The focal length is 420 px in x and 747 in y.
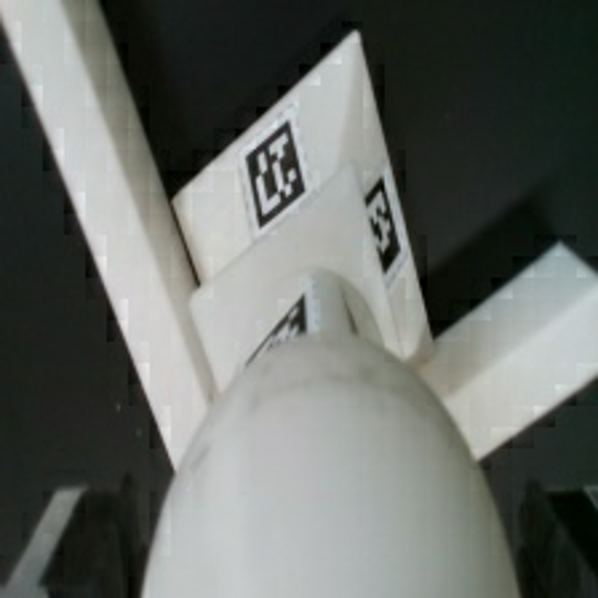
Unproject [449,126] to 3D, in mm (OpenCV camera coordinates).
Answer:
(62, -40, 178)

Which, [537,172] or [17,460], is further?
[17,460]

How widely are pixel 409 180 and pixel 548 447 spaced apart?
10.4cm

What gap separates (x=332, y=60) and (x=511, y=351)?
0.094 m

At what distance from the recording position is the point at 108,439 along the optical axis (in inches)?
8.14

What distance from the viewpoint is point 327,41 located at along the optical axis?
17.2cm

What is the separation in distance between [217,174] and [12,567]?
0.553 feet

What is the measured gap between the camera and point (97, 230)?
0.156 meters

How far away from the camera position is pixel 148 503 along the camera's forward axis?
0.699 feet

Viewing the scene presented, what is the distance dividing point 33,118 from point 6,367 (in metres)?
0.070

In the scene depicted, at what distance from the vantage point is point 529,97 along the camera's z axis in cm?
17.6

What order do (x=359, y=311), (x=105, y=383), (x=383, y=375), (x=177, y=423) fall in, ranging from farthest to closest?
(x=105, y=383) > (x=177, y=423) > (x=359, y=311) > (x=383, y=375)

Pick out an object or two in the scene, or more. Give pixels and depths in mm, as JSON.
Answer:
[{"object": "straight white bar", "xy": [108, 201], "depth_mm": 154}]

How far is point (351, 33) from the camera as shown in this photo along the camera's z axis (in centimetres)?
17.2

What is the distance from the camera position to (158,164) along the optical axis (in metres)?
0.182

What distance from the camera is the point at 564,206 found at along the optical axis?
0.605 ft

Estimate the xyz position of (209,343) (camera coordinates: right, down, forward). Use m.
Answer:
(-0.029, 0.008, 0.129)

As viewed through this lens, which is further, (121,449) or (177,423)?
(121,449)
